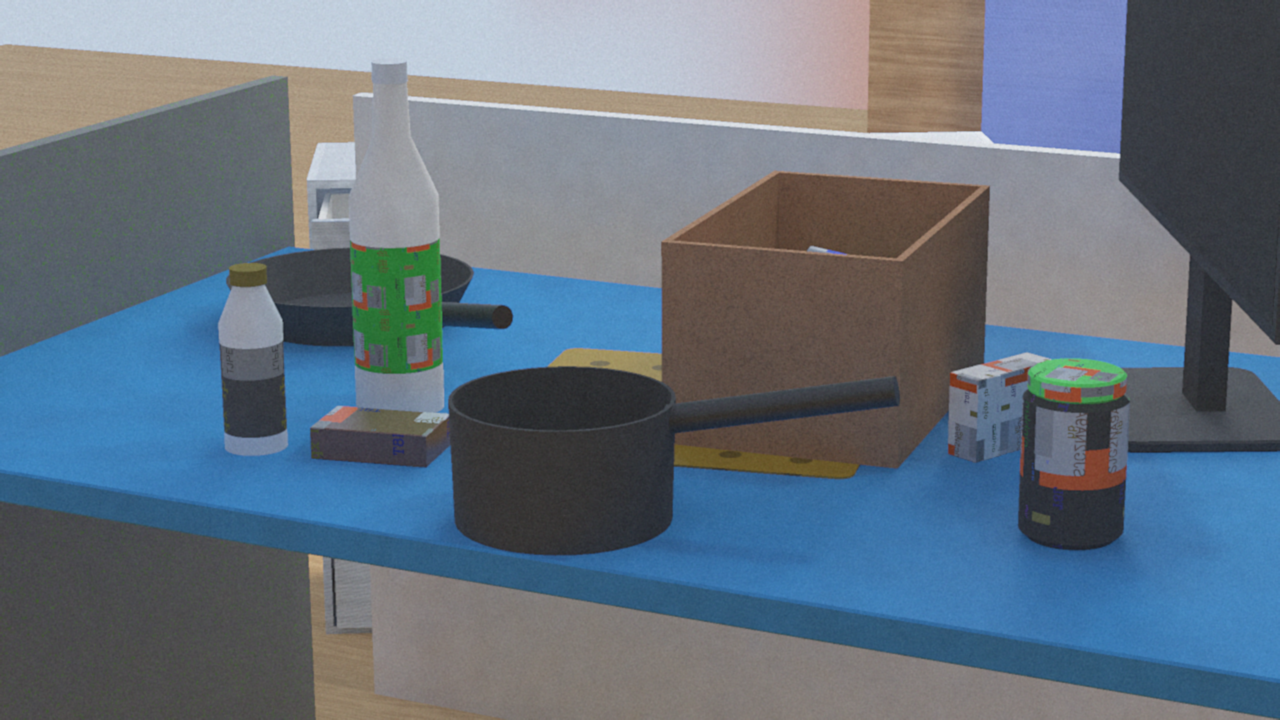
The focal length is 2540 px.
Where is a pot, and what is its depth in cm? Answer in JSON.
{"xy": [597, 466], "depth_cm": 182.4}
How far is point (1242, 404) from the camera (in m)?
2.16
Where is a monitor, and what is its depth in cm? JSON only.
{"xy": [1210, 206], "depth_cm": 204.0}
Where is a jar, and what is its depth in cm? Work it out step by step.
Position in the image: (1073, 454)
Edges: (1070, 549), (1077, 359)
Apparent size = sqrt((1077 - 1070)^2 + (549 - 359)^2) = 190 px
Physical size: about 13.8 cm
Distance = focal length * physical size / apparent size = 2540 * 13.8 / 190 = 184.5 cm
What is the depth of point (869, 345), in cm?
200.3
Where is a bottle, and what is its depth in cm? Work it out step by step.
Position in the image: (252, 366)
Edges: (247, 263), (257, 454)
Apparent size = sqrt((257 - 247)^2 + (454 - 263)^2) = 191 px
Physical size: about 15.8 cm
Distance = focal length * physical size / apparent size = 2540 * 15.8 / 191 = 210.1 cm
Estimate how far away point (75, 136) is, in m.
2.42
